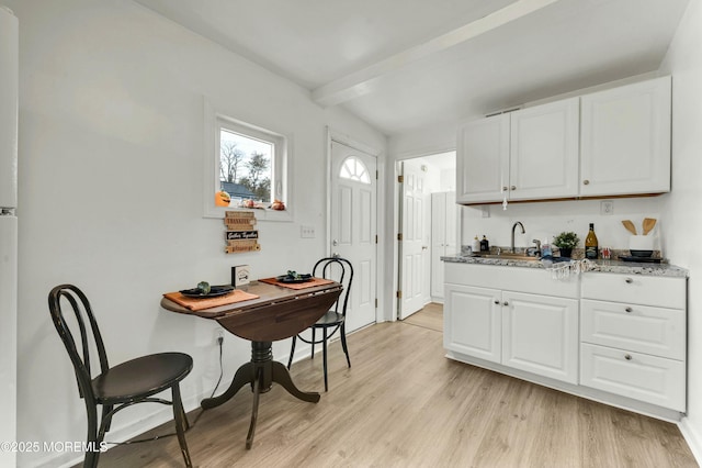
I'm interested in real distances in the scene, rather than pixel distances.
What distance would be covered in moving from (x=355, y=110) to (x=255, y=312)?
2286 millimetres

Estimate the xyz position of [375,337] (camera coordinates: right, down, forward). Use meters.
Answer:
(0.26, 1.08, 3.11)

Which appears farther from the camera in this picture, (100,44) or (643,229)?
(643,229)

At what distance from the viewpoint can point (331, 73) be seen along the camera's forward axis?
238 centimetres

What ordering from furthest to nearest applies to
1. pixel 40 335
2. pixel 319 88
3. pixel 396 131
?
pixel 396 131 > pixel 319 88 > pixel 40 335

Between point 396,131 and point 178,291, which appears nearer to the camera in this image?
point 178,291

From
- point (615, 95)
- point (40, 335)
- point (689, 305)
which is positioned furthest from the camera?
point (615, 95)

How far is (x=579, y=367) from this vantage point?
77.6 inches

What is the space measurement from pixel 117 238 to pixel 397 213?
2730 mm

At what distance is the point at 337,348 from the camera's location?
284 cm

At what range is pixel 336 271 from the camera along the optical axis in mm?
2961

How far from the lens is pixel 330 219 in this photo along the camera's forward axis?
2887mm

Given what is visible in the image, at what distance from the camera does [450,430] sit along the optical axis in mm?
1677

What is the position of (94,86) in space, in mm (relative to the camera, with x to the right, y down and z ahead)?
(-1287, -741, 1506)

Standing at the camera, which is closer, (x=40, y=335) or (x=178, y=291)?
(x=40, y=335)

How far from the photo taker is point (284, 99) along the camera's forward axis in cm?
244

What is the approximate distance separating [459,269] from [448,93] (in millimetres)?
1523

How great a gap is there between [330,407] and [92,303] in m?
1.43

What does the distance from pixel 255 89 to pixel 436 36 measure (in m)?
1.31

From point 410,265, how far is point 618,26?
2785 mm

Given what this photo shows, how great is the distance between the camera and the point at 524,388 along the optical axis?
2135mm

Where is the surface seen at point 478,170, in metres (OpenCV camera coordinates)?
(1.12, -0.55, 2.63)

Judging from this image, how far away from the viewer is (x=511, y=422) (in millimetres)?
1742
